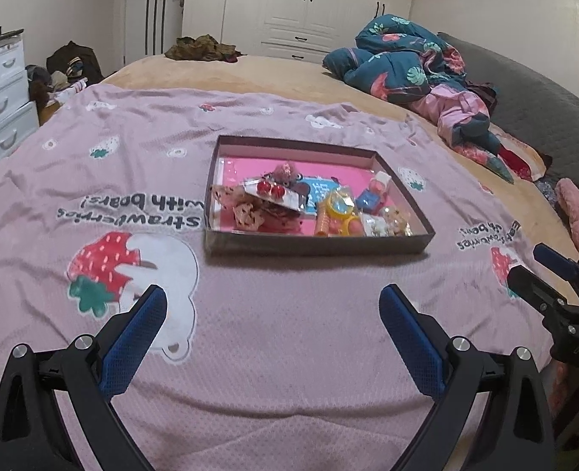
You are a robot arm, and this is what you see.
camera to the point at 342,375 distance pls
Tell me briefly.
21.1 centimeters from the camera.
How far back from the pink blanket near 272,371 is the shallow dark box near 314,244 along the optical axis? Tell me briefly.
Estimated 8.9 centimeters.
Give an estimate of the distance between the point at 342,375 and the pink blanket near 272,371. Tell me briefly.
Looks like 6.4 centimeters.
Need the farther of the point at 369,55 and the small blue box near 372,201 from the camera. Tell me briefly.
The point at 369,55, by depth.
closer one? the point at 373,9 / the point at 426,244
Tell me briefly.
The point at 426,244 is the nearer one.
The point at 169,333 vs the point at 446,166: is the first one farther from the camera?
No
